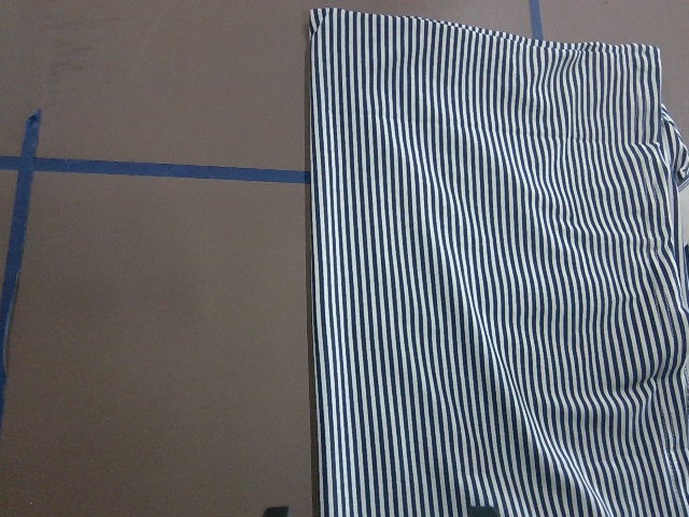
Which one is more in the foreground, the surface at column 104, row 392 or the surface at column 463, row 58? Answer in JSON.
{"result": "surface at column 104, row 392"}

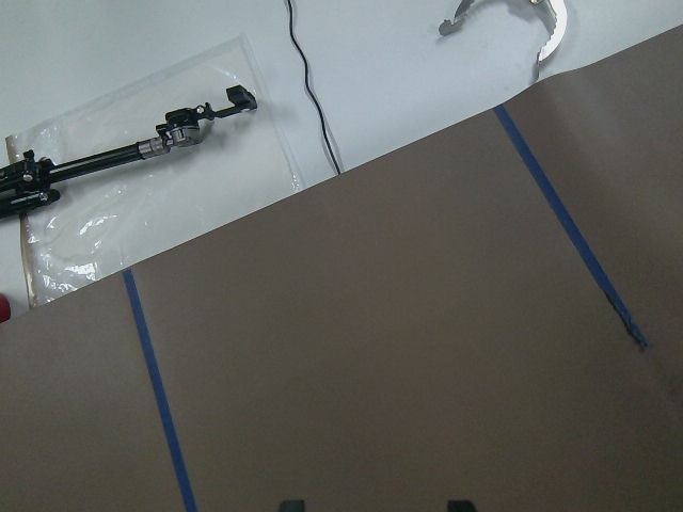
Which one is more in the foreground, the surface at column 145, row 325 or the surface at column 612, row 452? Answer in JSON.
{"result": "surface at column 612, row 452"}

